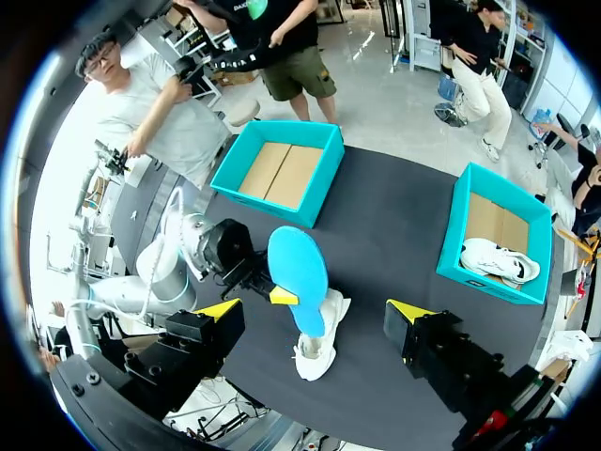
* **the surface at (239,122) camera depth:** 1.41 m.
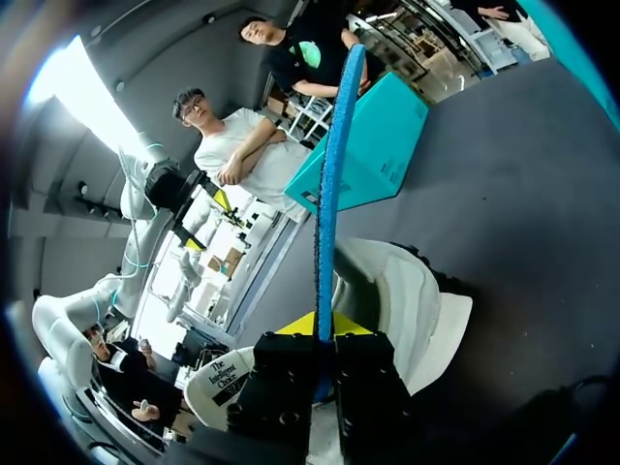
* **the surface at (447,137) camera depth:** 0.28 m.
